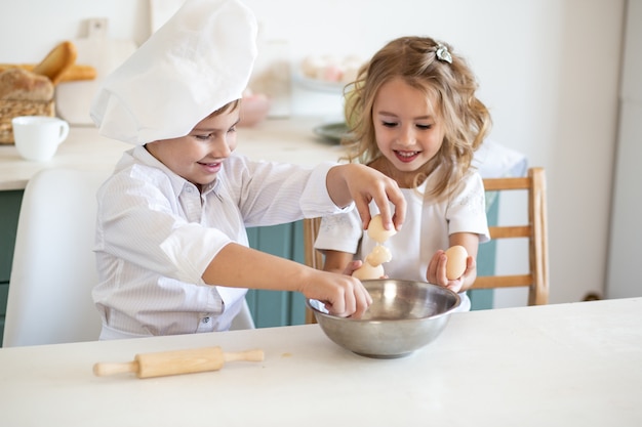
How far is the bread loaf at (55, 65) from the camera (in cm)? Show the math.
Edge pixels: (71, 42), (43, 75)
Physical span ≈ 11.4 cm
Apparent span = sqrt((71 - 43)^2 + (75 - 42)^2) = 43 px
Focal length ≈ 860 px
Depth = focal length * physical span / apparent span = 860 * 11.4 / 43 = 228.0 cm
